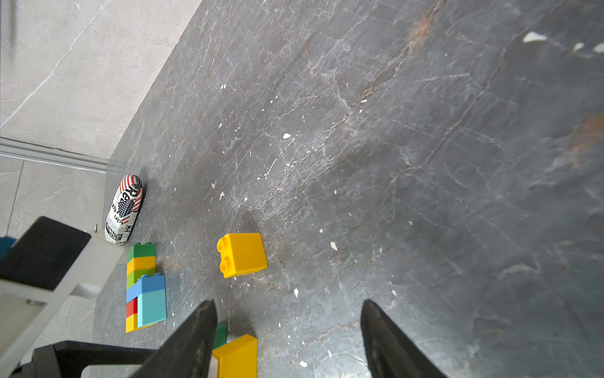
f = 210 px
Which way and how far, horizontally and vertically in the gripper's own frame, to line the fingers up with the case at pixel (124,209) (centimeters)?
You'd move 32.2 centimeters to the left and 12.7 centimeters down.
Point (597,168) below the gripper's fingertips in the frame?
No.
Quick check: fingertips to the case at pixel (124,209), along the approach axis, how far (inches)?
The case at pixel (124,209): 11.1 inches.
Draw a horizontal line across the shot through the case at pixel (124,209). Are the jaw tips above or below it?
In the shot, the jaw tips are below the case at pixel (124,209).
